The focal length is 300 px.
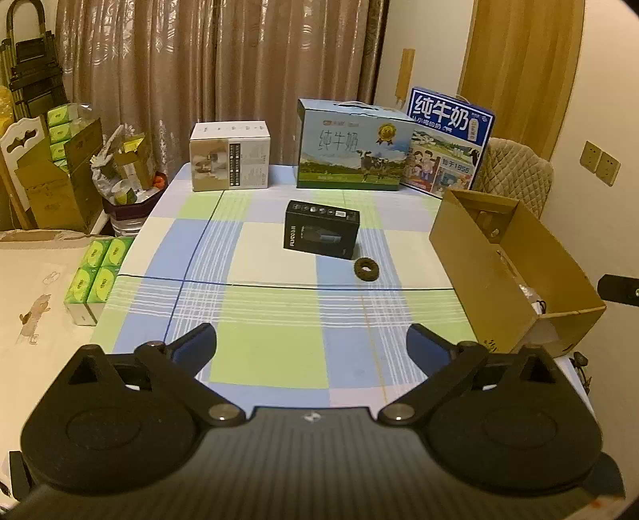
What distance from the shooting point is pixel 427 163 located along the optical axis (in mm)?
747

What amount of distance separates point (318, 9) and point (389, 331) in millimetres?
1515

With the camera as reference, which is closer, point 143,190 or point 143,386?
point 143,386

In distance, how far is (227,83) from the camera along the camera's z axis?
4.352ft

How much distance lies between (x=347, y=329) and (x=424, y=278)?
197mm

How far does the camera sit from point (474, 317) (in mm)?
434

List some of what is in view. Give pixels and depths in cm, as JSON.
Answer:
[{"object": "black carton", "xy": [322, 234], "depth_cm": 51.6}]

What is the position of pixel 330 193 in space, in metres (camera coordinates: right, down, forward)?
(0.045, -0.151, 0.730)

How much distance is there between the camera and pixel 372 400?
0.337 meters

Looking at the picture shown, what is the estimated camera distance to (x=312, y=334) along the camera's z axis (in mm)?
411

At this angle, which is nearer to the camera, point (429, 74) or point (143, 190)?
point (429, 74)

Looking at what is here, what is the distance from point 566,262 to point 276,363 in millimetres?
551

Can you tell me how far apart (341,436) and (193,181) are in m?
0.690

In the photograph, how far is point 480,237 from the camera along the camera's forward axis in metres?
0.425

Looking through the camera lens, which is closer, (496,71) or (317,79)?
(496,71)

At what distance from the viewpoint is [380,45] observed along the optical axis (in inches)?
48.79

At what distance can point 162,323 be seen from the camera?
1.273 feet

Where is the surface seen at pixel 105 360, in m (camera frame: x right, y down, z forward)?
(-0.064, 0.033, 0.072)
